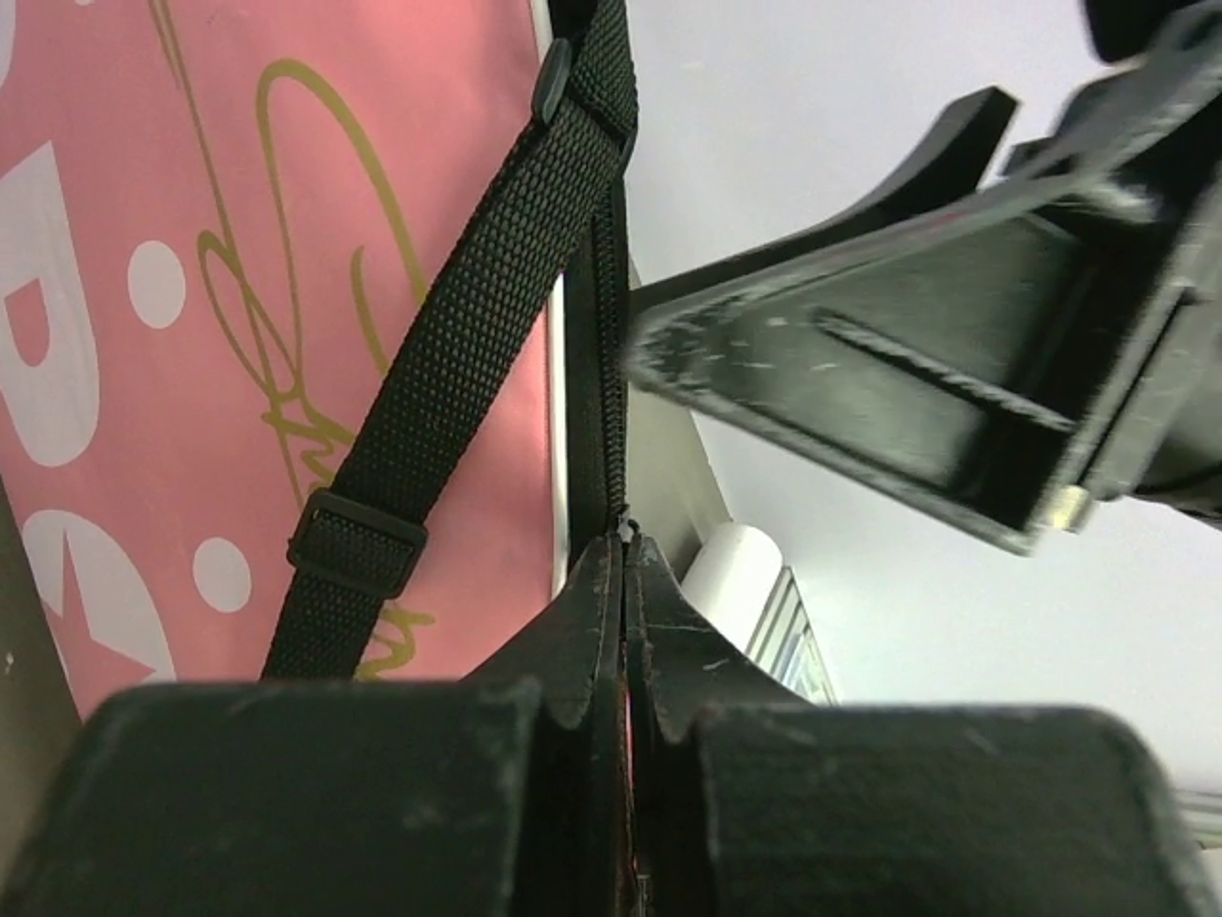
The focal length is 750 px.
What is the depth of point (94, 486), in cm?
22.6
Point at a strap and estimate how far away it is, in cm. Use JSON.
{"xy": [358, 543], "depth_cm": 14.9}
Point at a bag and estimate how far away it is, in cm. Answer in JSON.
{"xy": [235, 199], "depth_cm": 16.6}
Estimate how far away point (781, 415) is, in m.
0.139
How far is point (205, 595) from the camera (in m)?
0.202
